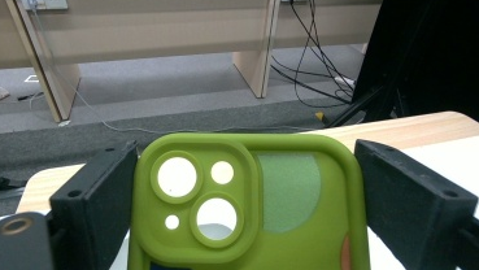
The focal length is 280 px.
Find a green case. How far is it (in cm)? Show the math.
Position in the image: (247, 223)
Endpoints: (133, 212), (364, 212)
Size in the image = 364 − 133 = 231 px
Actual size ≈ 6.6 cm
Depth = focal length × actual size ÷ size in the image = 280 × 6.6 ÷ 231 = 8.0 cm
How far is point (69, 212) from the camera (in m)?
0.062
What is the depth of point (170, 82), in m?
1.975
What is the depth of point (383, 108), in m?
1.384
